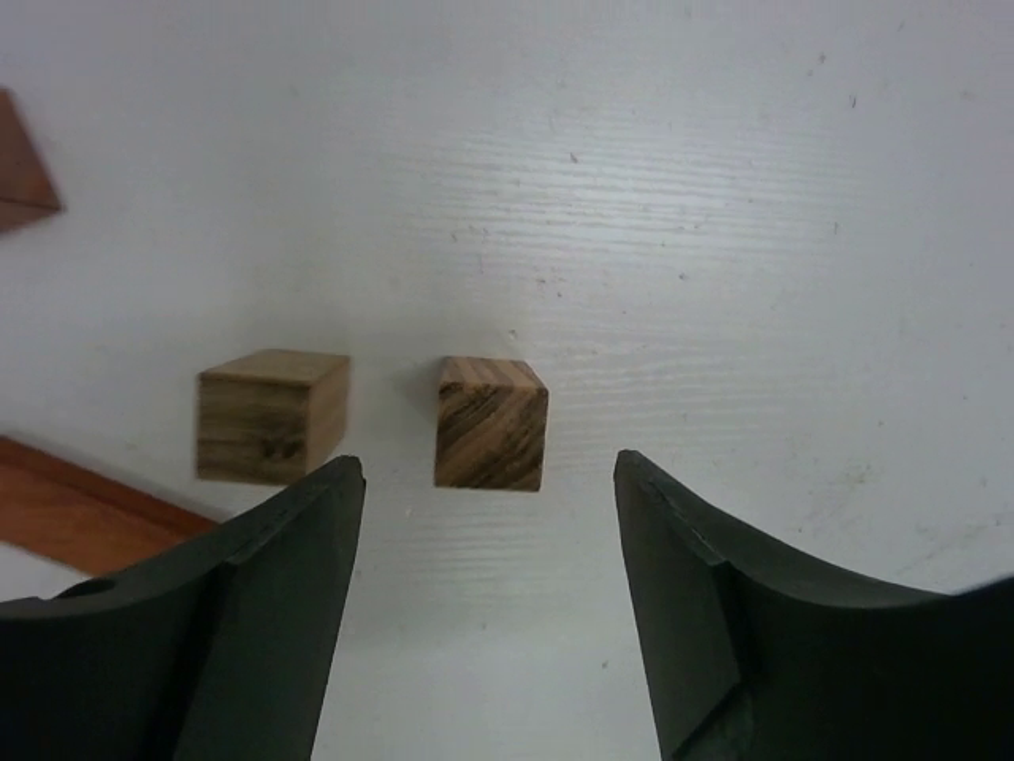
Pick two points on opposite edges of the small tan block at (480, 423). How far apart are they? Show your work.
Physical size ~ 2.9 cm
Edges: (439, 421), (545, 427)
Size in the image = sqrt((545 - 439)**2 + (427 - 421)**2) = 106 px
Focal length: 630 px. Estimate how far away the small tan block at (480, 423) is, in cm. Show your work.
Depth = focal length * physical size / size in the image = 630 * 2.9 / 106 = 17.2 cm
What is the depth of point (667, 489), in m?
0.115
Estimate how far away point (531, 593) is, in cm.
24.1
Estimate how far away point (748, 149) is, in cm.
22.0
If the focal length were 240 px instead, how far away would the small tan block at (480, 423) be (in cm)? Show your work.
Depth = focal length * physical size / size in the image = 240 * 2.9 / 106 = 6.6 cm
